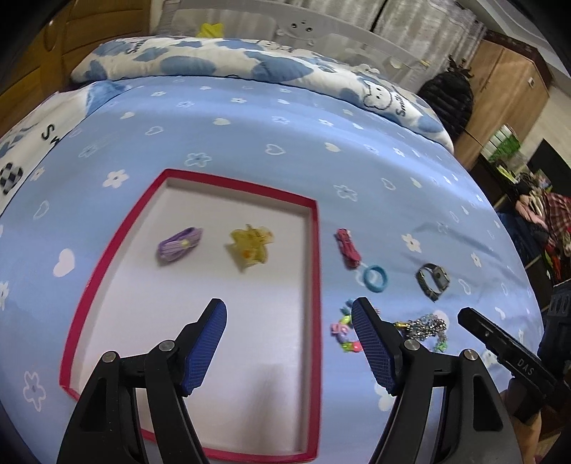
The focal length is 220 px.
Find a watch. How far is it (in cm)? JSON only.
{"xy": [434, 280], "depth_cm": 29.4}
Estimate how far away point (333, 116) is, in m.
0.592
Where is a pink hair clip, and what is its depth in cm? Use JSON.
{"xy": [347, 248], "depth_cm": 27.3}
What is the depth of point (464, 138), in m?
1.477
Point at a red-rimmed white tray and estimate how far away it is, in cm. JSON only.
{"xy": [316, 250], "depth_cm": 23.4}
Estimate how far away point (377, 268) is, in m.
0.270
